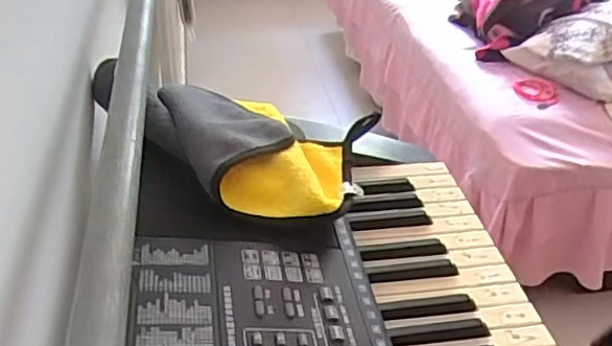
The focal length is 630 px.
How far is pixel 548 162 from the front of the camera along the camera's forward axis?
4.365ft

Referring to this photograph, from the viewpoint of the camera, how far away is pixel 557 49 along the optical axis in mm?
1513

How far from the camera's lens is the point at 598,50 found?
1466 millimetres

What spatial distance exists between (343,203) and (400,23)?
169.4 centimetres

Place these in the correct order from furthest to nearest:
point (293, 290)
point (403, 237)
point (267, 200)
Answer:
point (403, 237)
point (267, 200)
point (293, 290)

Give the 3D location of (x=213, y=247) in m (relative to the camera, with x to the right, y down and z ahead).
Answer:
(-0.070, 0.056, 0.475)

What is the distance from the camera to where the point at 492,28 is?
5.505ft

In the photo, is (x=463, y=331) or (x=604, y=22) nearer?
(x=463, y=331)

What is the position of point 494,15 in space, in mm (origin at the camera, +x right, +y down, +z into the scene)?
(512, -428, 1705)

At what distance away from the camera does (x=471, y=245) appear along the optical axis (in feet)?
1.891

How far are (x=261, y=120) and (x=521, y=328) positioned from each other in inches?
11.21

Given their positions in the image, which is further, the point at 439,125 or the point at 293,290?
the point at 439,125

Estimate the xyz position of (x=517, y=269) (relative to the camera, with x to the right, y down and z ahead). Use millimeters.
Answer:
(489, 222, 1453)

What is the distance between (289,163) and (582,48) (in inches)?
47.15

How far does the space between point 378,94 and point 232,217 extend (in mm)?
1692

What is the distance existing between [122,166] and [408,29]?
6.045 feet

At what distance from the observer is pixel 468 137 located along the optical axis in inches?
60.38

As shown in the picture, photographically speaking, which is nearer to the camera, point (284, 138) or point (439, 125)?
point (284, 138)

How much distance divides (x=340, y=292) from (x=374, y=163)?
232 millimetres

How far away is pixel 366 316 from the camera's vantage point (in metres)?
0.458

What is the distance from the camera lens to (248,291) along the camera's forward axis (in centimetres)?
44.7

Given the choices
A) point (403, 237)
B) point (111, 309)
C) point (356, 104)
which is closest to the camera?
point (111, 309)

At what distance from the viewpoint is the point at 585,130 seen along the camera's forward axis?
55.53 inches
